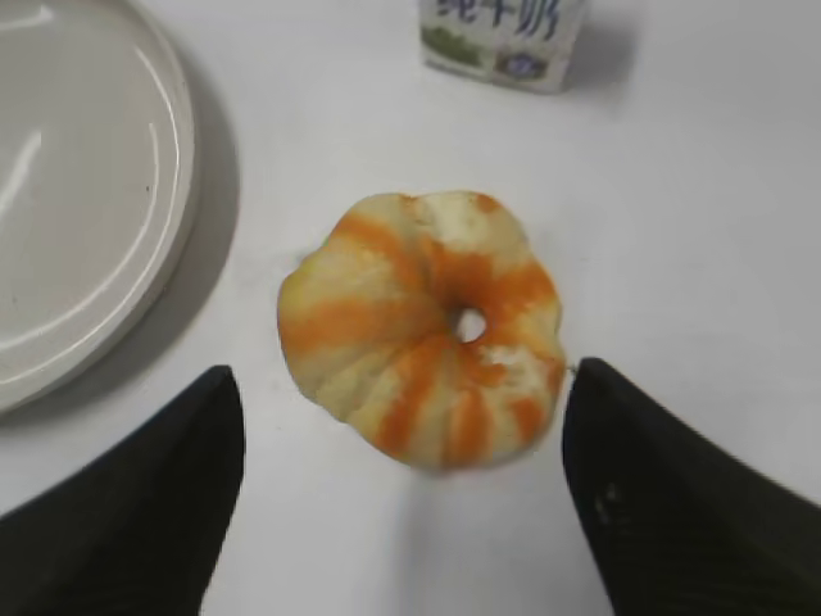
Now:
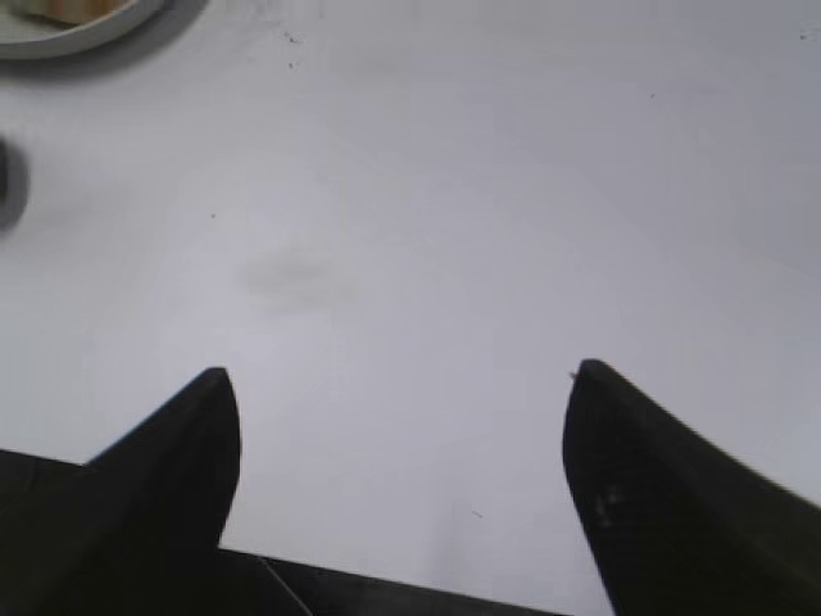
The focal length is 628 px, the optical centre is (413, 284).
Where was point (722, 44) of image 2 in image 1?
out of view
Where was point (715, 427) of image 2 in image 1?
out of view
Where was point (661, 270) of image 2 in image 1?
out of view
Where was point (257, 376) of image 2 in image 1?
out of view
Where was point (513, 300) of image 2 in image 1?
out of view
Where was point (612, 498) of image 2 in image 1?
on the gripper
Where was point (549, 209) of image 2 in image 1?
out of view
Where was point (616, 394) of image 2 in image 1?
on the gripper
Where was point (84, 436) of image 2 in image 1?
out of view
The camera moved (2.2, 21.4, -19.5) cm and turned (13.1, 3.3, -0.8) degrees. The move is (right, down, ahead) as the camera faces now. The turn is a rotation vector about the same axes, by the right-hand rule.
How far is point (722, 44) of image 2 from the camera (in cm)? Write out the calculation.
Same point in image 1: out of view, so can't triangulate
Depth by eye: about 33.1 cm
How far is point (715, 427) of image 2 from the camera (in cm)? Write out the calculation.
Same point in image 1: out of view, so can't triangulate
Depth by eye: about 26.6 cm
